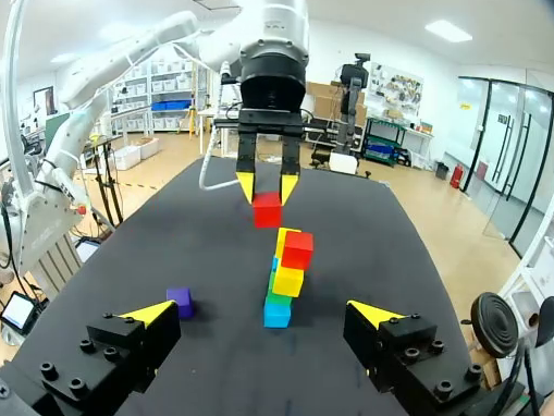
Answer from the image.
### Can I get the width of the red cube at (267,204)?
1.2 inches

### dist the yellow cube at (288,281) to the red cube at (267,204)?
3.5 inches

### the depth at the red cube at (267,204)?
10.0 inches

